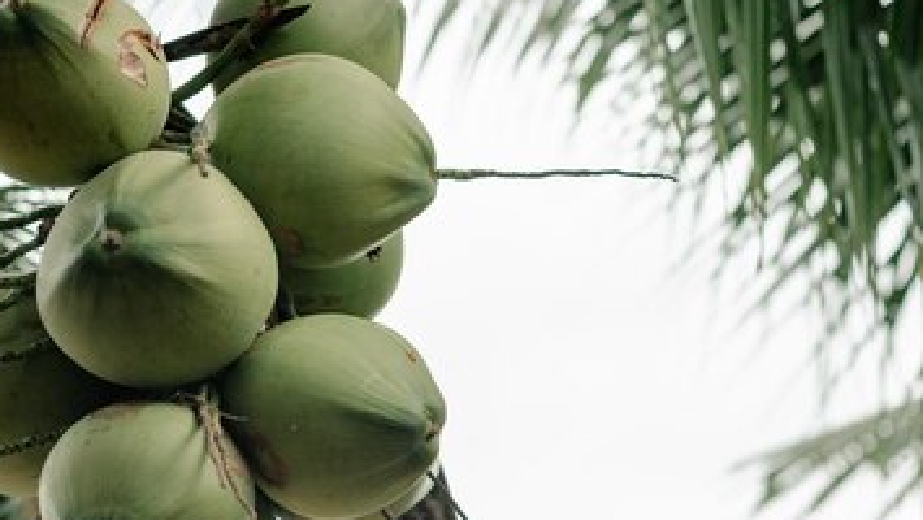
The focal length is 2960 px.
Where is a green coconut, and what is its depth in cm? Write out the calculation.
Position in the image: (157, 274)
Opposite edges: (50, 334), (256, 214)
Apparent span = √((256 − 50)² + (334 − 214)²) = 238 px
Physical span ≈ 18.9 cm
Depth = focal length × physical span ÷ apparent span = 2960 × 18.9 ÷ 238 = 235.1 cm
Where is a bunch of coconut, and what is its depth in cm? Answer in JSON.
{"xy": [191, 300], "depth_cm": 234.0}
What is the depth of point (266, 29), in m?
2.615
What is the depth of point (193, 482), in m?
2.355
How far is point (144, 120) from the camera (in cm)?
247.2
